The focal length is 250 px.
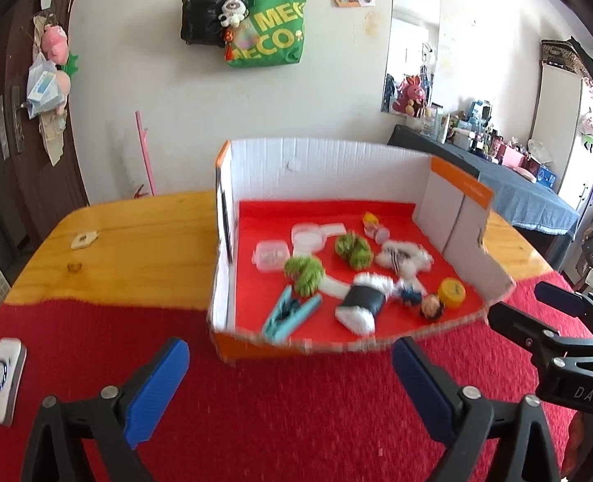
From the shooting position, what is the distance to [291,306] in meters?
0.192

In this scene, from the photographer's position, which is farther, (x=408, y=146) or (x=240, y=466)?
(x=408, y=146)

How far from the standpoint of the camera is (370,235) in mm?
318

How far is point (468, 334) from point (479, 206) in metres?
0.141

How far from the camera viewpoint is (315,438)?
0.409 ft

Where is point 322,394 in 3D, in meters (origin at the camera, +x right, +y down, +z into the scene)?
(0.019, 0.106, 0.152)

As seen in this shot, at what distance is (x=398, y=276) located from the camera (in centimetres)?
25.5

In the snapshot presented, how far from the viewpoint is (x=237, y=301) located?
0.703 ft

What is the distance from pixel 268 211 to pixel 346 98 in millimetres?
1077

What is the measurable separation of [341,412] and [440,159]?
319 mm

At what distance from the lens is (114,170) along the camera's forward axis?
45.27 inches

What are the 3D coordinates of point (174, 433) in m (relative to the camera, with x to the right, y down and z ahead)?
(-0.081, 0.124, 0.116)

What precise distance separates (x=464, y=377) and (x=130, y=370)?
27.6 centimetres

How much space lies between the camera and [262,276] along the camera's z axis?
9.60 inches

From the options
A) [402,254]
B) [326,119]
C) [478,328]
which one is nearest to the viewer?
[478,328]

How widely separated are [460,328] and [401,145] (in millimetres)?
1154

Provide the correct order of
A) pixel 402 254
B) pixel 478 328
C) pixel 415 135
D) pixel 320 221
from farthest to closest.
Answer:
pixel 415 135, pixel 320 221, pixel 402 254, pixel 478 328

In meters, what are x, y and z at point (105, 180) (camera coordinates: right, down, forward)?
(-1.132, -0.400, 1.171)

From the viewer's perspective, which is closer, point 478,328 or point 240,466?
point 240,466

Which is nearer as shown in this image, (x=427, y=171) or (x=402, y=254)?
(x=402, y=254)

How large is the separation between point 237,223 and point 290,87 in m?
1.031

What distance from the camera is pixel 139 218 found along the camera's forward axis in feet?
1.112

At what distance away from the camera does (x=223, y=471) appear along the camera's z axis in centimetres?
10.0
